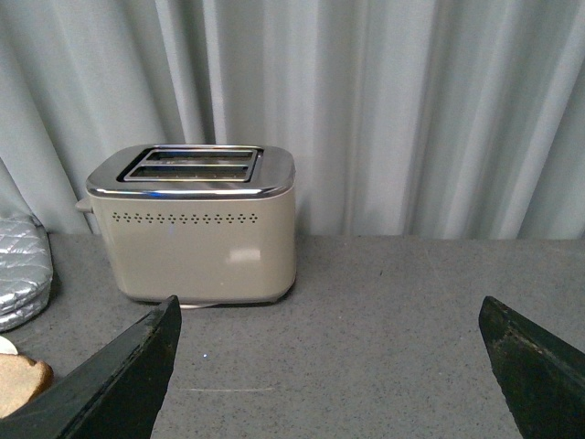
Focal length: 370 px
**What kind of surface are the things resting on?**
They are resting on a flat, dark grey surface.

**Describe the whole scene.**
A cream toaster with a shiny metal top stands on a grey surface in front of a pale grey curtain. At the left edge are part of a quilted silver item and a piece of bread. Two dark gripper fingers reach in from the bottom corners.

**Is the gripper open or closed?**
Open

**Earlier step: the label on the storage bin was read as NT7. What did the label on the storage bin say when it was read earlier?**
NT7

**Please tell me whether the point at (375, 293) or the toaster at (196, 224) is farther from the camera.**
point at (375, 293)

